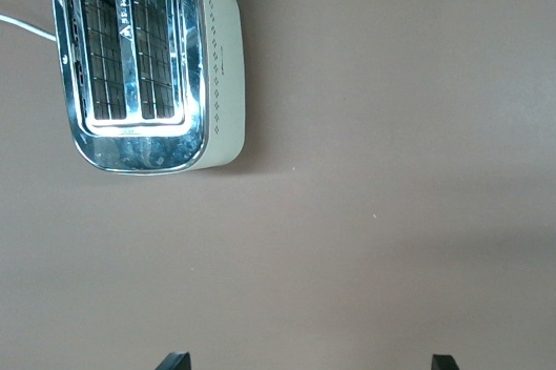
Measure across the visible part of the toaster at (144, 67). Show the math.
Actual size ≈ 20.6 cm
Endpoints: (62, 75), (243, 59)
Apparent size = √((243 − 62)² + (75 − 59)²) = 182 px
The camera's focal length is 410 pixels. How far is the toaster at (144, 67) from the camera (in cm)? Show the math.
Depth = focal length × actual size / apparent size = 410 × 20.6 / 182 = 46.4 cm
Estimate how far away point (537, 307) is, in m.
0.63
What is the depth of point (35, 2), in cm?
57.3
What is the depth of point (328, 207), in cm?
61.0
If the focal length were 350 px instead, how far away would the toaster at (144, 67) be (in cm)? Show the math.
Depth = focal length × actual size / apparent size = 350 × 20.6 / 182 = 39.6 cm
